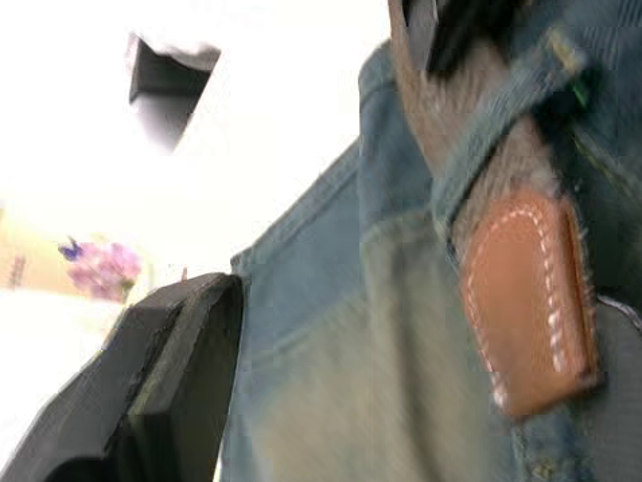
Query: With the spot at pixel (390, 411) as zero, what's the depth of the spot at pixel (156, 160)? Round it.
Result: 23 inches.
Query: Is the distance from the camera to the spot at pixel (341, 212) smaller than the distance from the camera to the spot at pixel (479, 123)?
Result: No.
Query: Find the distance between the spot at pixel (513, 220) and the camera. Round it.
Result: 4 inches.
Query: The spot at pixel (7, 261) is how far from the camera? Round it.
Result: 19 inches.
